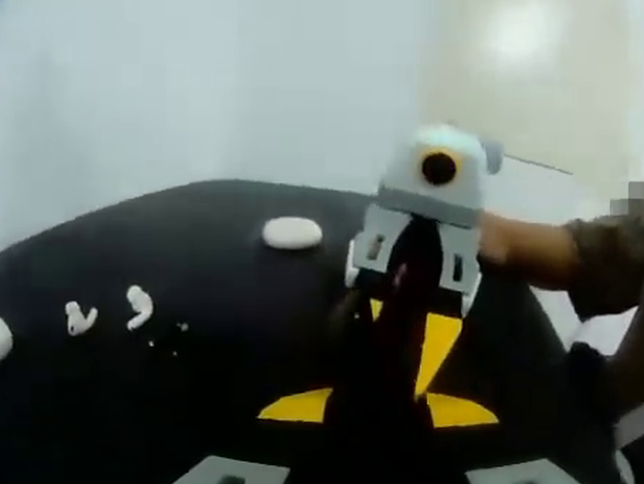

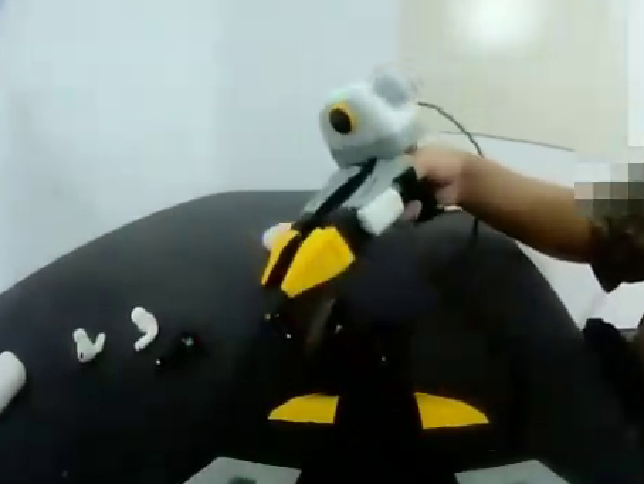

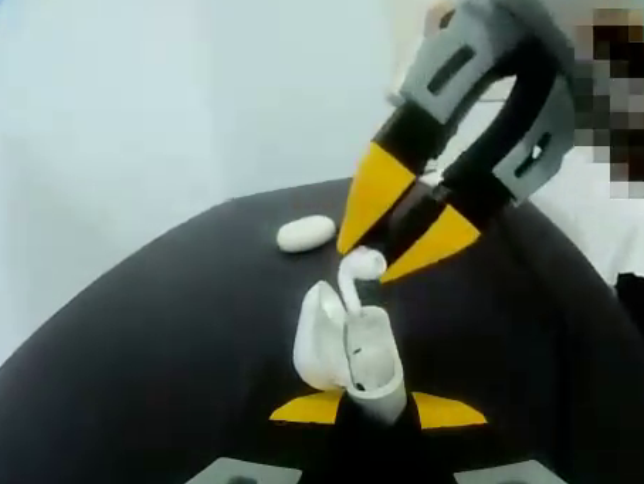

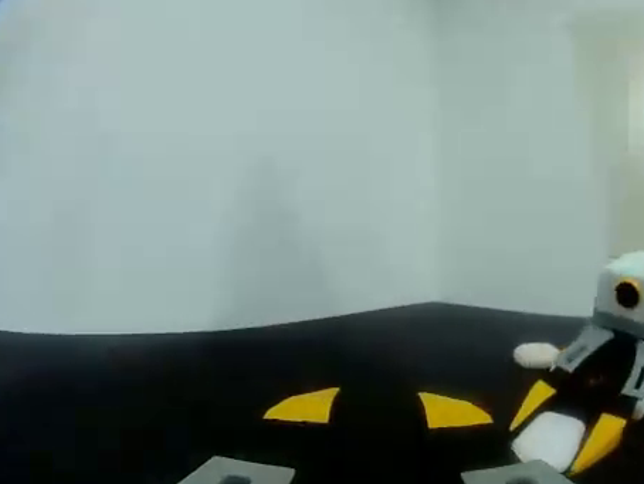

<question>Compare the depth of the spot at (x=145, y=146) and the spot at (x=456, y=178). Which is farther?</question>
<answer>The spot at (x=456, y=178)</answer>
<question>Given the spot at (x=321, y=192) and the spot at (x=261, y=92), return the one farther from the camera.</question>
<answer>The spot at (x=321, y=192)</answer>
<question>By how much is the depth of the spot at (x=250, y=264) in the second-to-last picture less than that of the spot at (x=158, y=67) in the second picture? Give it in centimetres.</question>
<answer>20.0 cm</answer>
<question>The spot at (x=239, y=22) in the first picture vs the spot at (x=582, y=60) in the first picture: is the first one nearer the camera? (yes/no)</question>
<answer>No</answer>
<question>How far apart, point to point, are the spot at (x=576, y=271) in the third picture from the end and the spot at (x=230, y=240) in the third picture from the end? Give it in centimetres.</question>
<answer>75.9 cm</answer>
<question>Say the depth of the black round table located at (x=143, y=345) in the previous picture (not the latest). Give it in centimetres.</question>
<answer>20.7 cm</answer>
